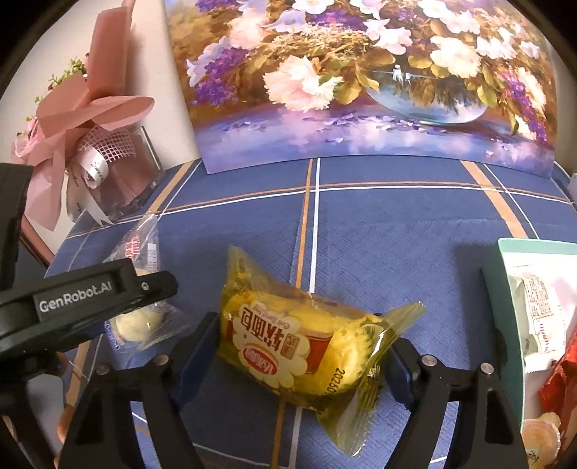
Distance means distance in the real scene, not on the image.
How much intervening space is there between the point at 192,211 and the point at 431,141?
1.002ft

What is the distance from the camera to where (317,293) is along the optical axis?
0.467 feet

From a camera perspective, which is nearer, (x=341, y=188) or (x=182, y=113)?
(x=341, y=188)

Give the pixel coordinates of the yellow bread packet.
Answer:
(303, 346)

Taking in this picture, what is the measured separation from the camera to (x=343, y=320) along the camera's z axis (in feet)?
0.276

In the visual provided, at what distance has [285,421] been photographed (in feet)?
0.312

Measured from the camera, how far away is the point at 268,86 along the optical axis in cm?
20.2

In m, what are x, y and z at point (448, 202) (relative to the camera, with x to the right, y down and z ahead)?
(0.150, -0.049, 0.169)

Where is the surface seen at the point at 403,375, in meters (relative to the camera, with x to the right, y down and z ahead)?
(0.042, 0.045, 0.066)

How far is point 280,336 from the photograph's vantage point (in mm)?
87

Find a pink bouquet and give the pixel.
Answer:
[83, 126]

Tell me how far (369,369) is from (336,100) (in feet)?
0.837

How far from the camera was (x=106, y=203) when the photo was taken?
247 mm

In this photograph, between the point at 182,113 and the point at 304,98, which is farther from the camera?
the point at 182,113

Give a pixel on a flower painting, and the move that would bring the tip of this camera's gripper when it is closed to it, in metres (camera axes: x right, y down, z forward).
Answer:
(361, 83), offset (0.076, -0.227, 0.054)

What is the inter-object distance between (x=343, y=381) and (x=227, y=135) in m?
0.288

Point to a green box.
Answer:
(505, 288)

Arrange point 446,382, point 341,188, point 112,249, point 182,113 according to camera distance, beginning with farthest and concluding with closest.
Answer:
point 182,113
point 112,249
point 341,188
point 446,382

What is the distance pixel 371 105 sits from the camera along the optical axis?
199 mm

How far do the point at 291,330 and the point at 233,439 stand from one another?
3.24 inches

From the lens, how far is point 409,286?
0.130 metres
